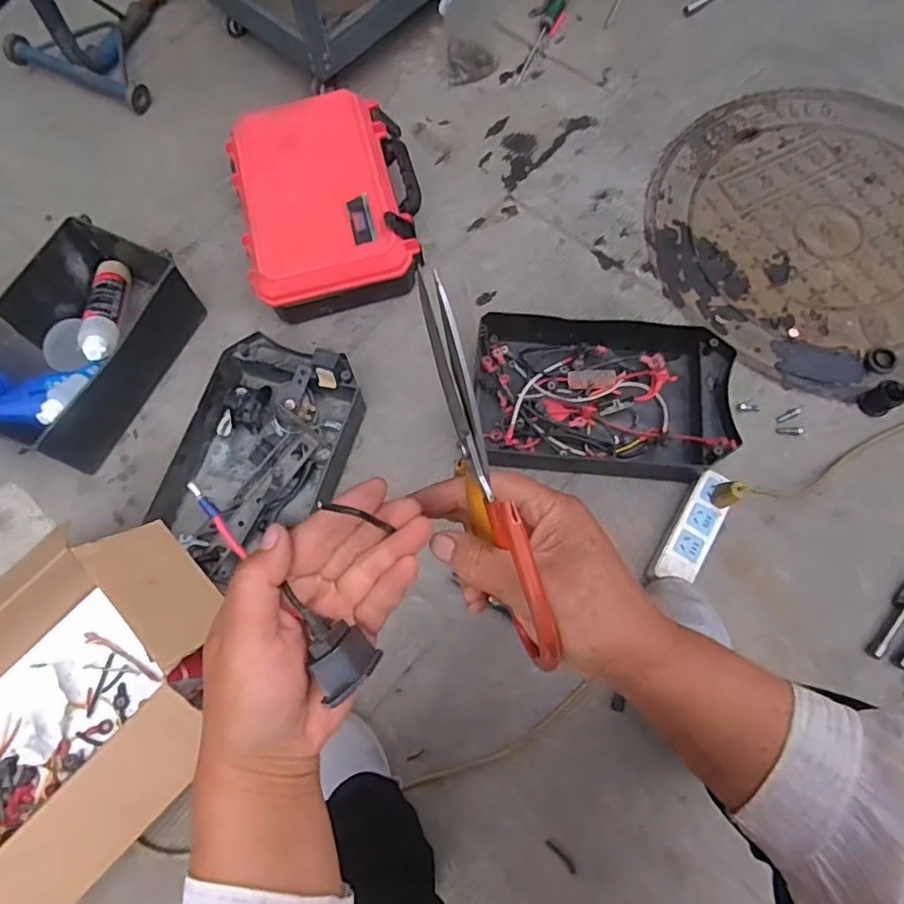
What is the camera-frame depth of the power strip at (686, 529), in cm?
82.5
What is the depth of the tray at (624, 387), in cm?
89.5
